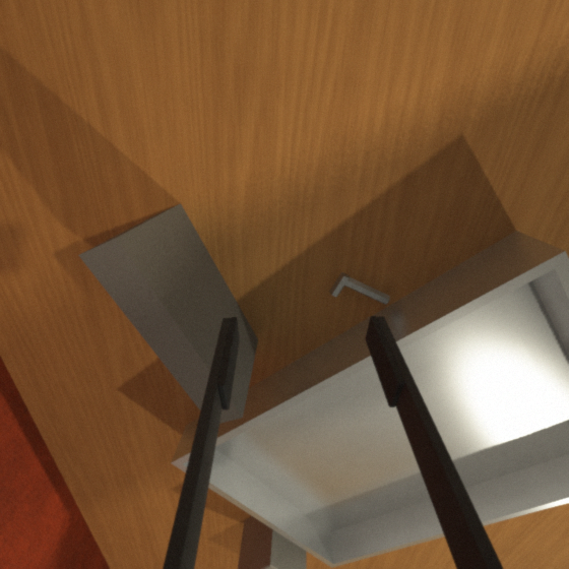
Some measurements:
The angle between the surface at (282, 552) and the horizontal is 90°.
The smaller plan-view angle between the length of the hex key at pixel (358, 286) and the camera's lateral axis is 25°.
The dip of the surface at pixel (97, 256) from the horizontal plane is 0°.
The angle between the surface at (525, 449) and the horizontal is 0°.
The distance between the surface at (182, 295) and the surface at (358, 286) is 122 millimeters.
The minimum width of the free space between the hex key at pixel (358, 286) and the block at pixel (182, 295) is 72 millimeters.
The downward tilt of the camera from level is 63°.
